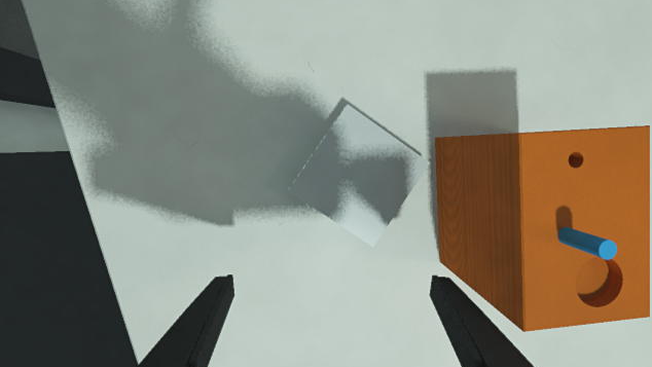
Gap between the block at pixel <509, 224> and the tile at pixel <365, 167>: 0.007 meters
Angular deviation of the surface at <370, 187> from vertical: 90 deg
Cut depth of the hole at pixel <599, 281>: 0.005 meters
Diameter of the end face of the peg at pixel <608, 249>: 0.006 meters
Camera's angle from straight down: 9 deg
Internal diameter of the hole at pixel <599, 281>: 0.018 meters
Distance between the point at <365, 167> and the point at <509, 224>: 0.067 meters
